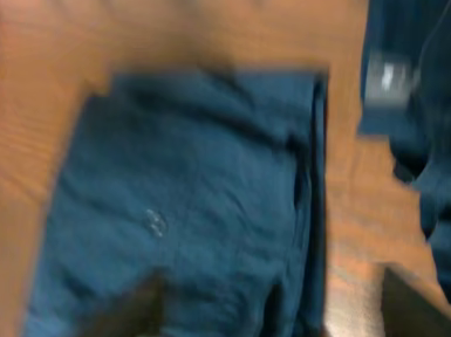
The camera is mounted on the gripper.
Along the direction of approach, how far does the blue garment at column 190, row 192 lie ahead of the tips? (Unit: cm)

20.7 cm forward.

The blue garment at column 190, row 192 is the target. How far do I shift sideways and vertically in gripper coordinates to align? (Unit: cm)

Shift 6.7 cm to the left and 9.0 cm down.

